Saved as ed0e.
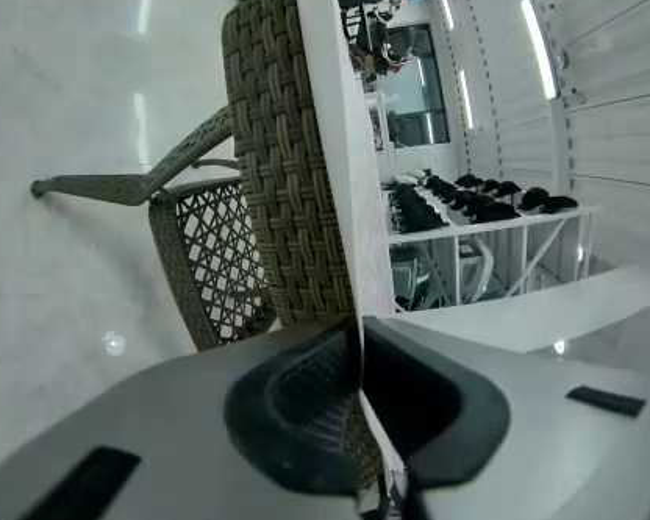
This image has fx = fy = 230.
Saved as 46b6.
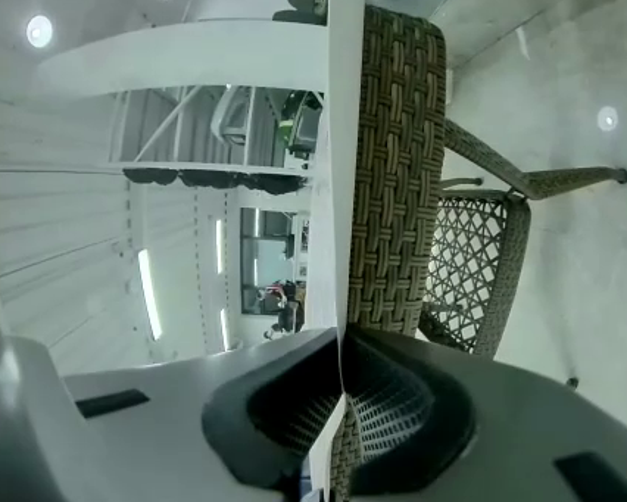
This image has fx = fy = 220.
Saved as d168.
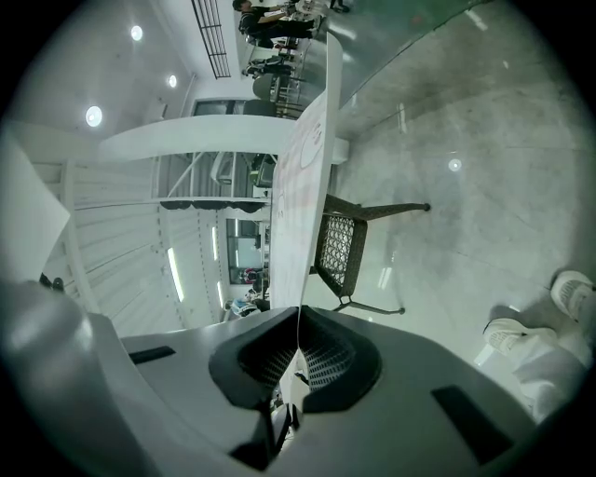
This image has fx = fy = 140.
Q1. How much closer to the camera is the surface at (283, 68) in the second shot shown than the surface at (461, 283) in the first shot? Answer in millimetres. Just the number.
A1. 457

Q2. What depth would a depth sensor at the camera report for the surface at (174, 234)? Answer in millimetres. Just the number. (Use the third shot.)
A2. 3049

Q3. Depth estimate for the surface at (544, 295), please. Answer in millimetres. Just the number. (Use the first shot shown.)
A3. 1156

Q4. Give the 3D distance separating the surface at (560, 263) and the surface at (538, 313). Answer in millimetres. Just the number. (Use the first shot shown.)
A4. 607

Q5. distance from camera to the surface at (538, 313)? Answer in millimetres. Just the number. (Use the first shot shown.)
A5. 1137

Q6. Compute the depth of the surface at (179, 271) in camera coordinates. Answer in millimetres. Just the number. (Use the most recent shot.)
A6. 3236

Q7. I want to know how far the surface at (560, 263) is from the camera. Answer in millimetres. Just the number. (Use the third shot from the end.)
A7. 1328

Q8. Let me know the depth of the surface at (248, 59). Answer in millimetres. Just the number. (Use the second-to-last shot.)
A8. 885

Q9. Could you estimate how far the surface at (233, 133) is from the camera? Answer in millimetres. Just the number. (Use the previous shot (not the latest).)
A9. 1208

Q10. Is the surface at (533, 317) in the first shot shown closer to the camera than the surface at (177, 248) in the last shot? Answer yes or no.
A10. yes

